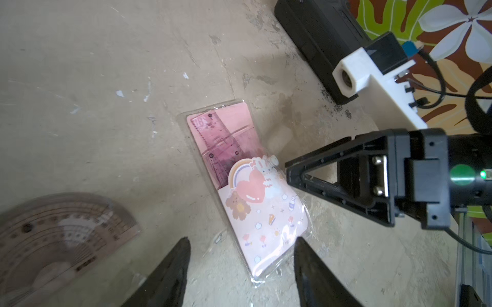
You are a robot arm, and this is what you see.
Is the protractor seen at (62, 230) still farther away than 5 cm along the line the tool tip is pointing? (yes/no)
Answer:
no
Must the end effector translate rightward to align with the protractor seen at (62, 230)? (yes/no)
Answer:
no
